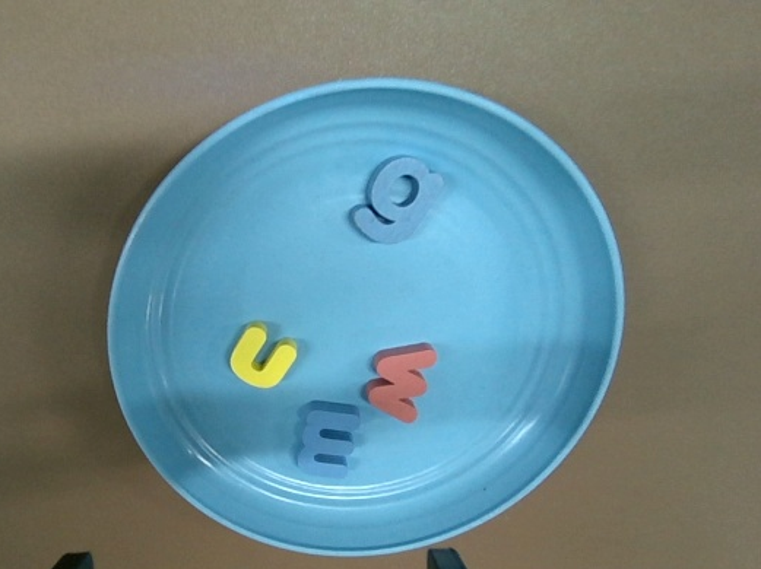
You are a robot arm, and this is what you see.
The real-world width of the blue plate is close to 19.3 cm.
